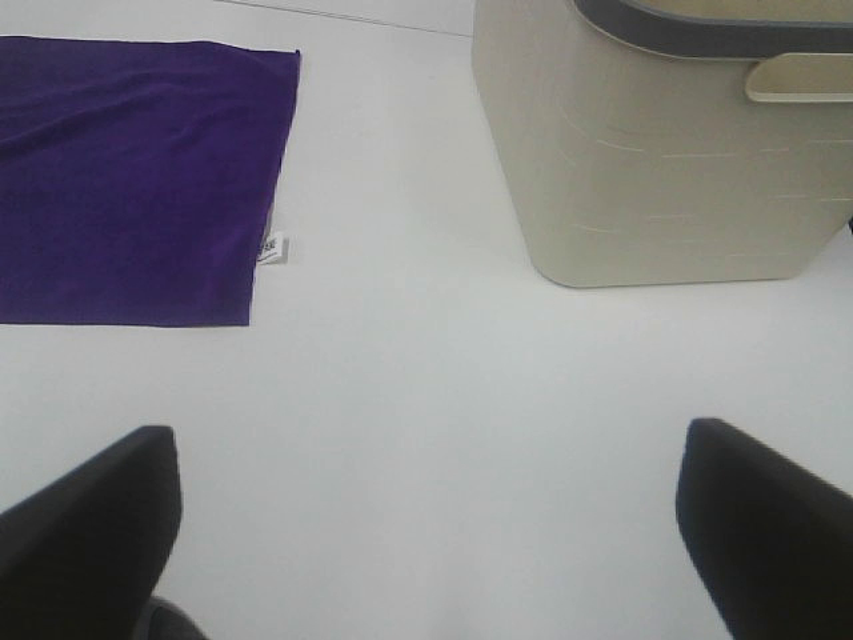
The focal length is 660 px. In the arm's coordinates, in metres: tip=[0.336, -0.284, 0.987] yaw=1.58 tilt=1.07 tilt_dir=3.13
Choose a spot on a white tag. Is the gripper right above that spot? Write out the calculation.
White tag: pixel (269, 250)
Where the gripper would land: below the image
Error right in the image ≈ -0.092 m
Error up in the image ≈ 0.280 m
Image right, in the arm's axes = (cos(yaw), sin(yaw)) = (cos(1.58), sin(1.58)) = (-0.009, 1.000)
Image up, in the arm's axes = (-sin(yaw), cos(yaw)) = (-1.000, -0.009)
Move = error right × image right + error up × image up = -0.092 × (-0.009, 1.000) + 0.280 × (-1.000, -0.009) = (-0.279, -0.095) m
New position = tip + move = (0.336, -0.284) + (-0.279, -0.095) = (0.057, -0.379) m
Length of the move = √((-0.279)² + (-0.095)²) = 0.295 m
Lined up (within 0.02 m)? 0.295 ≥ 0.02, so no
